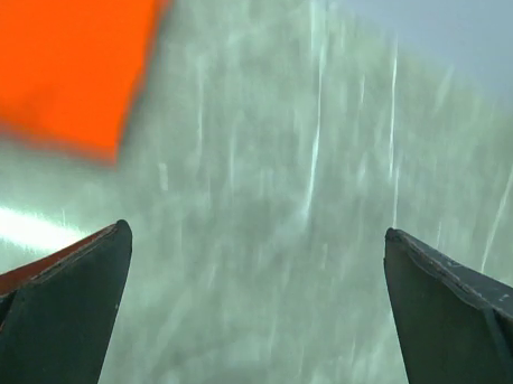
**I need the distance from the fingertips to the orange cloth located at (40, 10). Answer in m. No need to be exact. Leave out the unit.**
0.31

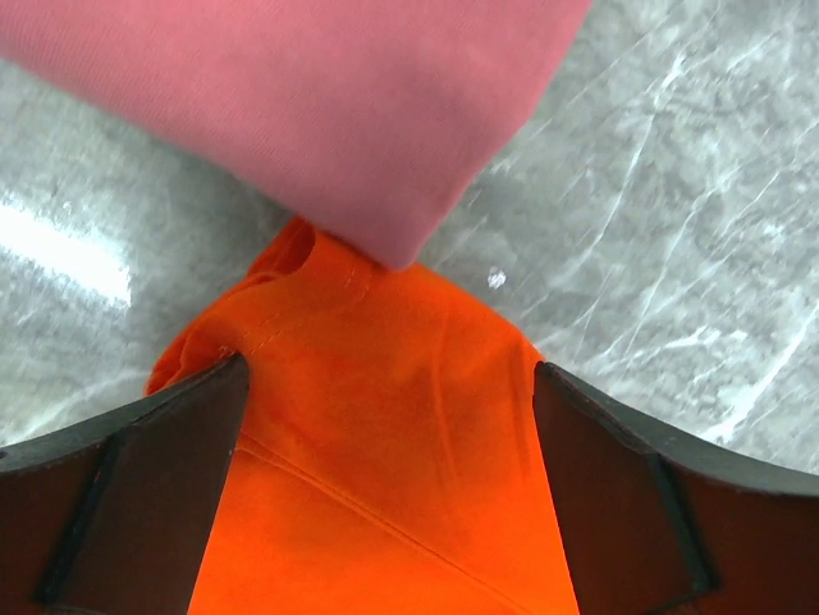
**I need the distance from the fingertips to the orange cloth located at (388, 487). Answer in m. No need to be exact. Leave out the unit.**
0.05

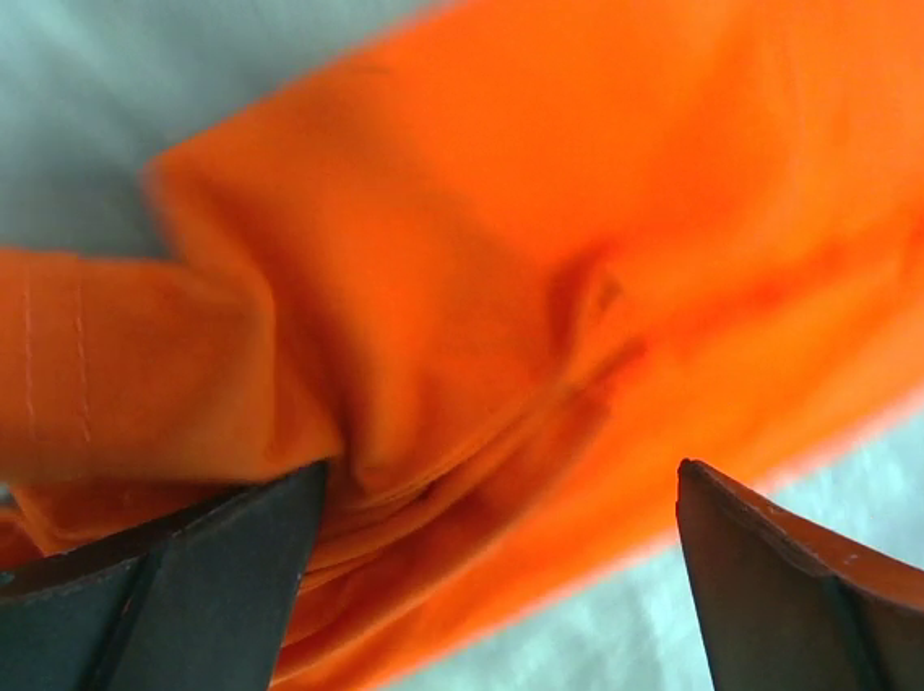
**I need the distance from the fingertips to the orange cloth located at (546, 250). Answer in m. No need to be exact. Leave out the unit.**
0.05

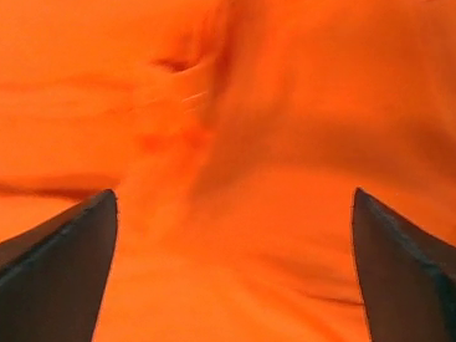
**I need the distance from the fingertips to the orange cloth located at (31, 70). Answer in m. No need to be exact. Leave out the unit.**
0.12

